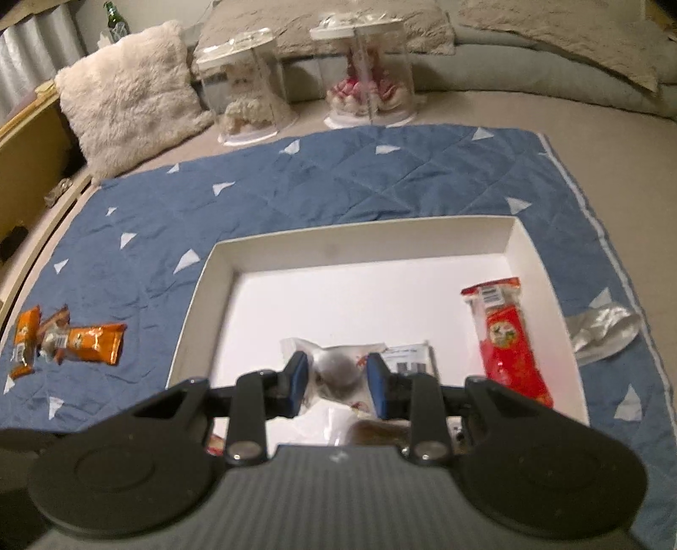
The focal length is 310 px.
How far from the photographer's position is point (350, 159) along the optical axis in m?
0.453

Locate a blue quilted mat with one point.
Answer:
[338, 178]

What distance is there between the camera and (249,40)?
479 mm

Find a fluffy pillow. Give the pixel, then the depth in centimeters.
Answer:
(126, 101), 51.6 centimeters

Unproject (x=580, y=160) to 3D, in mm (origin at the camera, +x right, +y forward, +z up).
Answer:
(443, 416, 237)

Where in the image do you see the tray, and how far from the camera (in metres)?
(203, 288), 0.298 metres

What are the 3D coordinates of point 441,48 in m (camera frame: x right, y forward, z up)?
(0.253, 0.590, 0.607)

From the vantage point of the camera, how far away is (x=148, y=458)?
4.8cm

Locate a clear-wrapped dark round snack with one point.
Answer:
(338,374)

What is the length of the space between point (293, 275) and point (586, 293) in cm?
33.0

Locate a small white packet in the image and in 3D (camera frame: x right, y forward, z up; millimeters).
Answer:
(410, 355), at (59, 255, -57)

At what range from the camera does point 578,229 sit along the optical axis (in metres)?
0.316

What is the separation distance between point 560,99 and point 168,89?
105.3cm

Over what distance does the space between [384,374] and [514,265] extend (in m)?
0.252

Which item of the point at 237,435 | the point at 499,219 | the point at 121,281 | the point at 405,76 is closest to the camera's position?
the point at 237,435

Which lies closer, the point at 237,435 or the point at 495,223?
the point at 237,435

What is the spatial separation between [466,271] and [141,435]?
31.1 centimetres

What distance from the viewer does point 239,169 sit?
1.665 feet

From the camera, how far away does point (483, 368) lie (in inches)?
9.61

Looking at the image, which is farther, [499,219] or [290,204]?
[290,204]

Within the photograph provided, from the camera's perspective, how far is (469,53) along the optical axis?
0.586 m

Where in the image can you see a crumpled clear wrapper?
(600, 325)

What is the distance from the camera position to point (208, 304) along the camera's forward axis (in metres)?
0.304
